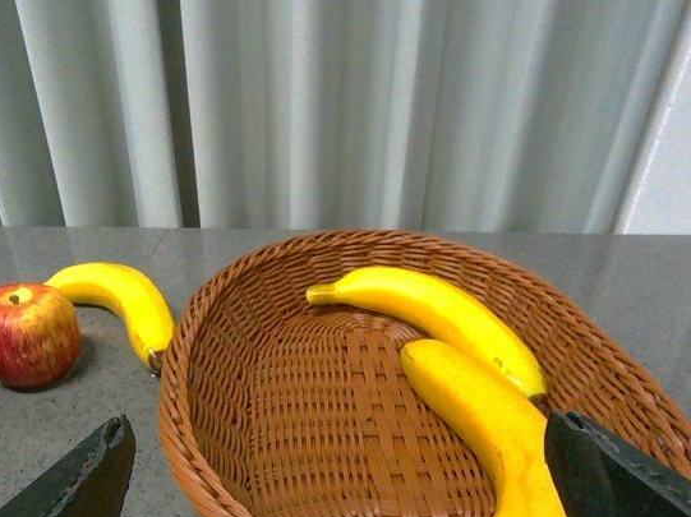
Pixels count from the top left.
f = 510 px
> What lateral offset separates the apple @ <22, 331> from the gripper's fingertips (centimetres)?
Left: 17.9 centimetres.
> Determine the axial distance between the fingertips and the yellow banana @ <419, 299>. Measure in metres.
0.263 metres.
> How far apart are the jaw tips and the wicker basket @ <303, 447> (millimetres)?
205 millimetres.
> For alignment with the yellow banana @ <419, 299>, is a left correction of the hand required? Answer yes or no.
No.
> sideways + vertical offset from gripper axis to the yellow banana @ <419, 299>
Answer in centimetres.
Right: 9.4 centimetres; down: 11.5 centimetres.
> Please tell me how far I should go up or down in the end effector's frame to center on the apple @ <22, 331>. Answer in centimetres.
Down: 10.7 centimetres.
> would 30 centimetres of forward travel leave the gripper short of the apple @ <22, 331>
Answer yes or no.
No.
